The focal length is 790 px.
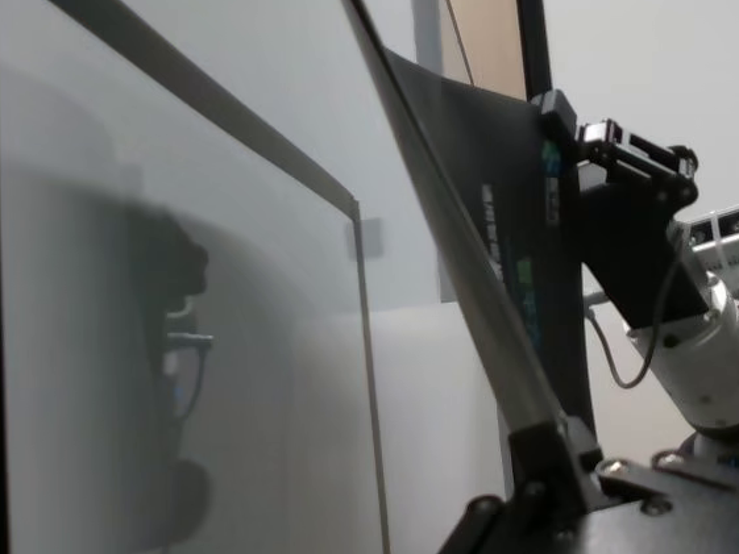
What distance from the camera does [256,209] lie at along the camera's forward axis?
1.024 feet

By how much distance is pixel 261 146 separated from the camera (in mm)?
325

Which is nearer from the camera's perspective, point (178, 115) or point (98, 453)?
point (98, 453)

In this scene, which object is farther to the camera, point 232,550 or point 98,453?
point 232,550

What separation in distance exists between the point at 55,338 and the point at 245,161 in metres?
0.145

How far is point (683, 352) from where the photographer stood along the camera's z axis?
54.8 centimetres

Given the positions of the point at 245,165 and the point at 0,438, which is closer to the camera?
the point at 0,438

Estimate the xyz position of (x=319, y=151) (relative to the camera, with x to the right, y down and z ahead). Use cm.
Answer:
(-2.6, -6.6, 41.7)

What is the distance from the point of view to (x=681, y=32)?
1718 mm

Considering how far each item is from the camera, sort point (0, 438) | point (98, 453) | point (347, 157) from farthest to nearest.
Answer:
point (347, 157)
point (98, 453)
point (0, 438)

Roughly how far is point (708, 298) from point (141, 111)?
0.422m

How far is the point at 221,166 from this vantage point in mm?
283

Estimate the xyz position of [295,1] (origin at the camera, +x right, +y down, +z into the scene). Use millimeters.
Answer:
(-38, -140, 409)

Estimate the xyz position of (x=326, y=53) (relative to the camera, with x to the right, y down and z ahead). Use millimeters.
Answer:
(-25, -129, 460)

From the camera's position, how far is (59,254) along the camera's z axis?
0.180 meters

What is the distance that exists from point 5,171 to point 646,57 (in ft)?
5.813

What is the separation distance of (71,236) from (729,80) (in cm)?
173.3

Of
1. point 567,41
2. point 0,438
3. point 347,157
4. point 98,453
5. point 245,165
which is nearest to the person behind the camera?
point 0,438

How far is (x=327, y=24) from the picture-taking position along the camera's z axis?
0.473m

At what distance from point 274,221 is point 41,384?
0.174 metres

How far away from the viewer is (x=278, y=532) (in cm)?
29.5

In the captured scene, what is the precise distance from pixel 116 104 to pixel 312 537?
0.201 meters

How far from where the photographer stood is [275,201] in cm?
33.8
